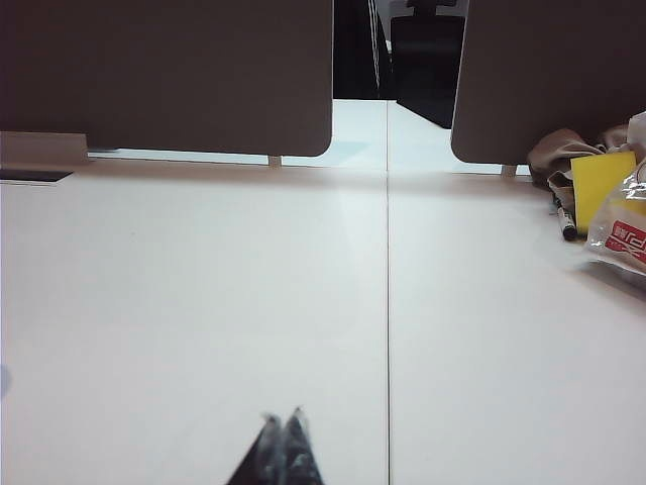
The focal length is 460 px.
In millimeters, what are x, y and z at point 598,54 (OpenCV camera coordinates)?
(385, -267, 658)

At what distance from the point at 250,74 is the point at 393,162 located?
29.1 cm

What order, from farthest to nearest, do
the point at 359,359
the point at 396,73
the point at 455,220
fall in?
the point at 396,73
the point at 455,220
the point at 359,359

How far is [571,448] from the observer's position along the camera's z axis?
286 millimetres

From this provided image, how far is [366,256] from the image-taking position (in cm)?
51.4

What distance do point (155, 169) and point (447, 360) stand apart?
62.2cm

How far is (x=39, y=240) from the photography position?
0.542 metres

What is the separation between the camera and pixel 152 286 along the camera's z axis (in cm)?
45.3

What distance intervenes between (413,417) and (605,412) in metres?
0.131

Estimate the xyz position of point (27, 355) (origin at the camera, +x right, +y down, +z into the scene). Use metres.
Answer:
(-0.235, 0.089, 0.360)

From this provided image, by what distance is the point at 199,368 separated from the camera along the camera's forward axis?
348mm

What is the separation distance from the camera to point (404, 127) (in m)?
1.093

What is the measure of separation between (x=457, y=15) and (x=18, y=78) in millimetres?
2424

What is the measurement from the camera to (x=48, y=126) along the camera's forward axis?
2.674 ft

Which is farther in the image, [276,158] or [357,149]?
[357,149]

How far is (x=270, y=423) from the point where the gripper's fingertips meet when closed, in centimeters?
22.4

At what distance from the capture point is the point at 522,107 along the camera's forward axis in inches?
28.01

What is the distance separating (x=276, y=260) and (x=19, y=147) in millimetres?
594

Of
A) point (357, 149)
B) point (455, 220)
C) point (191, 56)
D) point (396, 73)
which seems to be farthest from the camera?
point (396, 73)

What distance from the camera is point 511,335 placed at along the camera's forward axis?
15.23 inches

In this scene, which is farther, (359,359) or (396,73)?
(396,73)

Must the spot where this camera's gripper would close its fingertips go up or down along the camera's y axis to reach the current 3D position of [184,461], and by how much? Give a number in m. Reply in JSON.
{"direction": "down", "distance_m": 0.094}

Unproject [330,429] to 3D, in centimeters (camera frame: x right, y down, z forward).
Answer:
(0.1, 12.2, 29.8)

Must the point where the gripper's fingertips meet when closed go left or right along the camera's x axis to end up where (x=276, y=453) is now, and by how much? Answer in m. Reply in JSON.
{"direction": "left", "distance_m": 0.023}

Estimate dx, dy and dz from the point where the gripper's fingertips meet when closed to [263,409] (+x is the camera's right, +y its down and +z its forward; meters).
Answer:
(-0.035, 0.077, 0.217)

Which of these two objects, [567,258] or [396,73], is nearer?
[567,258]

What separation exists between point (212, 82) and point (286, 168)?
18.2 cm
